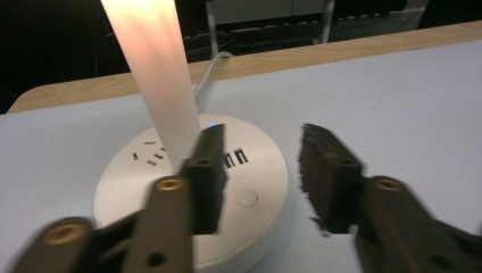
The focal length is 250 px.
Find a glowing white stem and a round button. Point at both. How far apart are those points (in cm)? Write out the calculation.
Glowing white stem: at (152, 73), depth ≈ 9.6 cm
Round button: at (247, 198), depth ≈ 13.6 cm
Offset across the image ≈ 7.0 cm
Depth offset = 13.6 − 9.6 = 4.0 cm
Straight-line distance = √(offset across the image² + depth offset²) = √(7.0² + 4.0²) = 8.1 cm
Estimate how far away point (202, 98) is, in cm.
26.3
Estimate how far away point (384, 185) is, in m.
0.07
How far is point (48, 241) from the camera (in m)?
0.05
